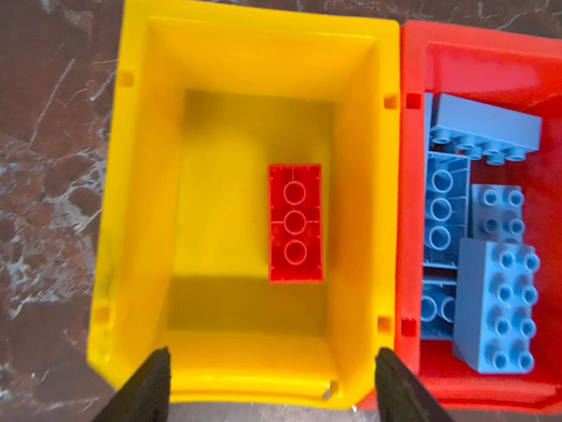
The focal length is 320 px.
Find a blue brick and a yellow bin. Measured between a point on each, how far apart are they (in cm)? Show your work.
Blue brick: at (495, 329), depth ≈ 16.1 cm
Yellow bin: at (246, 89), depth ≈ 20.2 cm
Difference in the image plane ≈ 18.0 cm
Depth difference = 20.2 − 16.1 = 4.1 cm
Straight-line distance = √(difference in the image plane² + depth difference²) = √(18.0² + 4.1²) = 18.5 cm
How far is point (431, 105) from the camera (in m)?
0.188
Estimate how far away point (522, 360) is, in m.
0.167
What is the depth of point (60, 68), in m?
0.206
